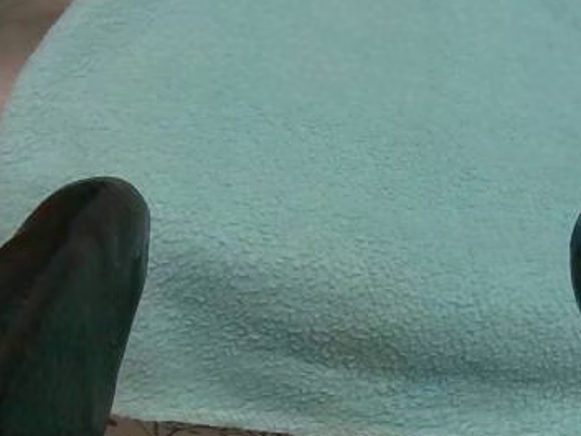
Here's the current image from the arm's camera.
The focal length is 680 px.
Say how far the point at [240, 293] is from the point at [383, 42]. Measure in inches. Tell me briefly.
About 5 inches apart.
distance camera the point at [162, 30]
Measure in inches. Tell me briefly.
About 10 inches.
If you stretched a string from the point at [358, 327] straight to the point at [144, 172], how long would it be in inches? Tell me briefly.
About 3 inches, straight-line.
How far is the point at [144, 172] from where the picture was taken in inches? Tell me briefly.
About 8 inches from the camera.
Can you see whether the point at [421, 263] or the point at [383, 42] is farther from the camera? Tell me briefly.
the point at [383, 42]
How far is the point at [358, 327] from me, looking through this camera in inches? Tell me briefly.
Around 8 inches.
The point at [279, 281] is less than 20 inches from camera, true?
yes
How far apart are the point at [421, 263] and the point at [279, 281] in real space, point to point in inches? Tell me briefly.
It comes to 2 inches.
